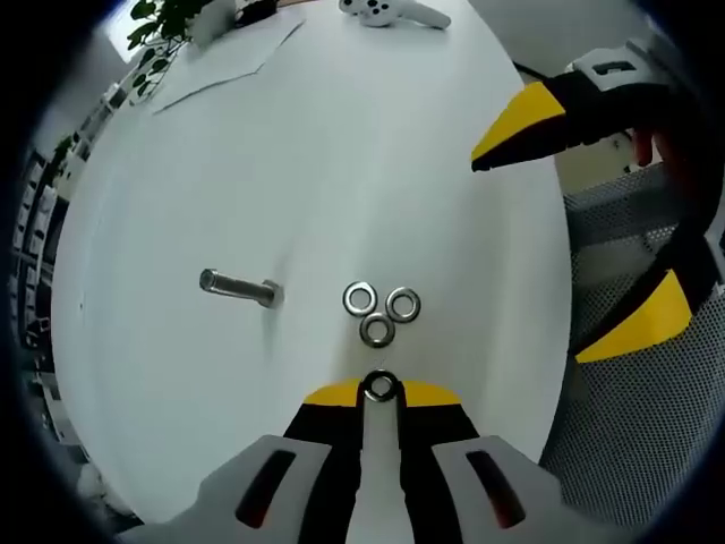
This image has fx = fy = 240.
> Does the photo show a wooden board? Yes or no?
No
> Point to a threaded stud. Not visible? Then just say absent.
239,288
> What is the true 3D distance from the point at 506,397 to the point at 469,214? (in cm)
The distance is about 12.0 centimeters.
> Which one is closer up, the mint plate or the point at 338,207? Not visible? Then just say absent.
absent
